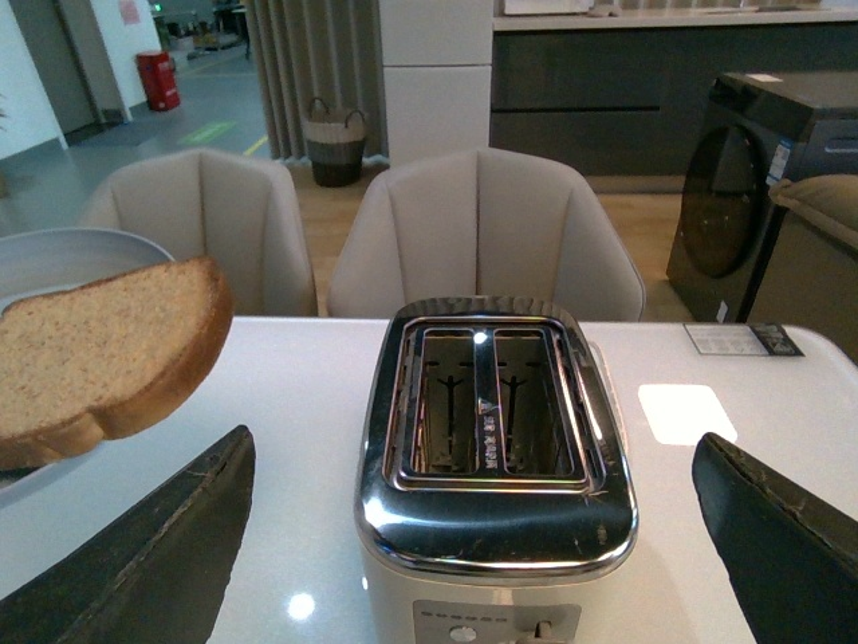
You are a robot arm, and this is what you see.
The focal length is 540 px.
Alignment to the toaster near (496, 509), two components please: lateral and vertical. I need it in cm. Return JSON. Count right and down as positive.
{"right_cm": 2.6, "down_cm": 14.9}
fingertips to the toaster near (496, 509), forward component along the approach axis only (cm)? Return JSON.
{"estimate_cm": 11.6}
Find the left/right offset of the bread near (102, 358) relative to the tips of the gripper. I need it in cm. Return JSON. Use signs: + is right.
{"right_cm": -14.9}
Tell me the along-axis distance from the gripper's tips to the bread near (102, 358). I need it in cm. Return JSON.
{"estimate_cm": 11.5}
